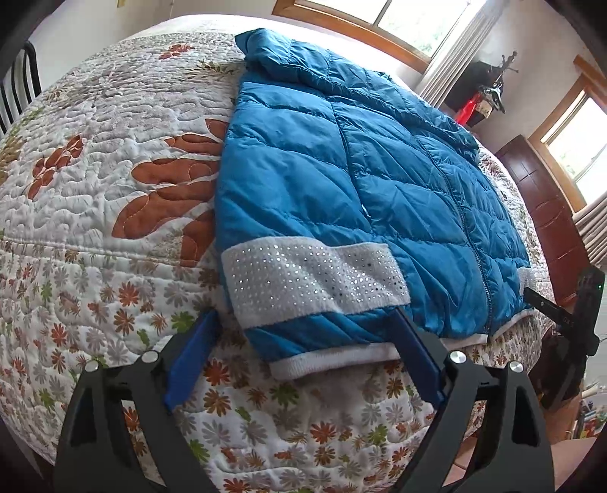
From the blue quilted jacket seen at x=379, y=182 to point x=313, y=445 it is 185 millimetres.
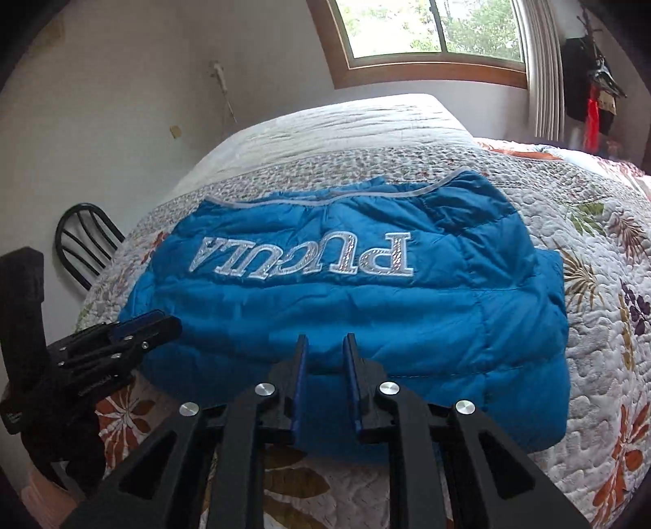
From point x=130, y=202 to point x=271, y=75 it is 1281 millimetres.
